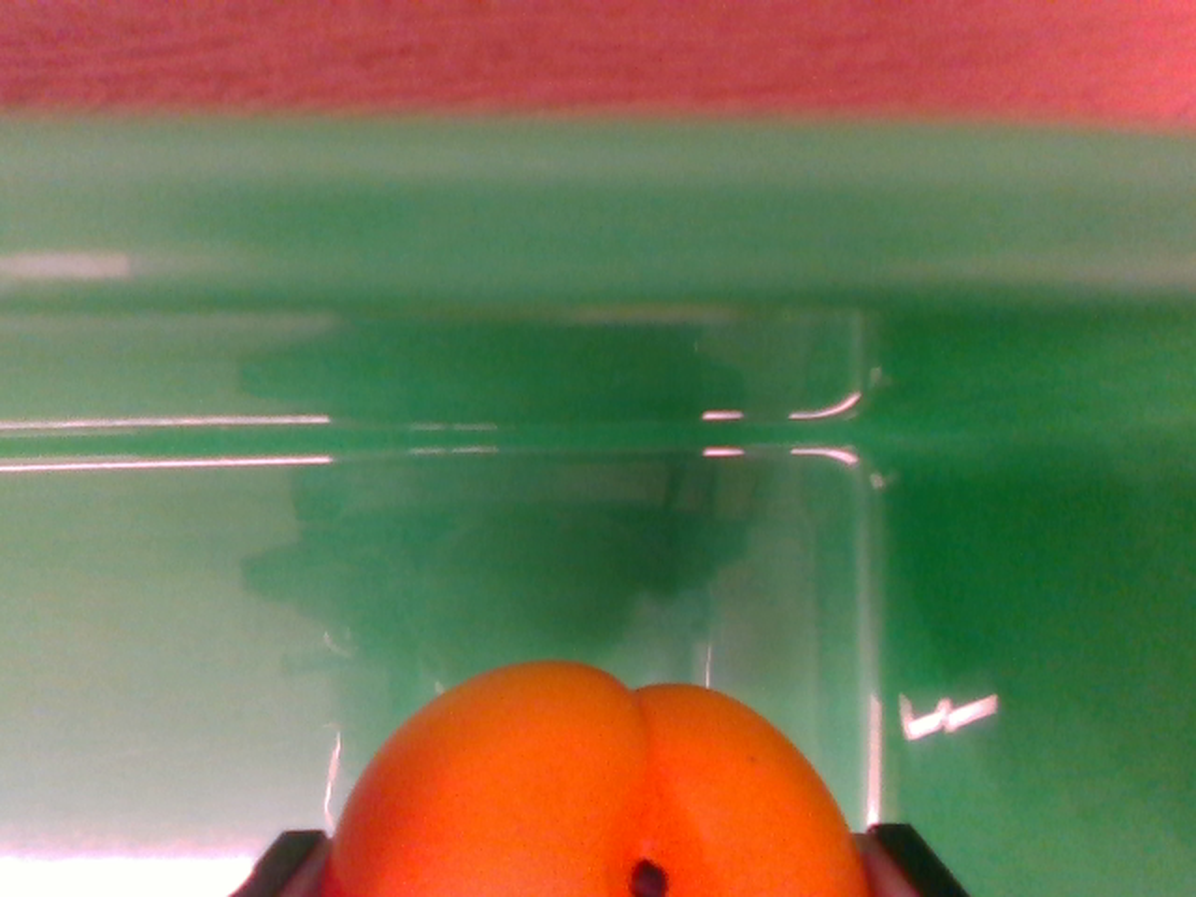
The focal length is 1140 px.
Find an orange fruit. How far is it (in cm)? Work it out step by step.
Pixel: (550, 780)
Edges: (361, 779), (819, 779)
Apparent span = 819 - 361 = 458 px
Actual span ~ 5.2 cm
Distance from the camera = focal length * actual span / apparent span = 1140 * 5.2 / 458 = 12.9 cm
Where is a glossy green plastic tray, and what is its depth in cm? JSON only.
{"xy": [795, 419], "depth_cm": 20.6}
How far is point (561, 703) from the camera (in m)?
0.127
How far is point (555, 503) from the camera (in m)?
0.204
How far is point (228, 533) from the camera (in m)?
0.199
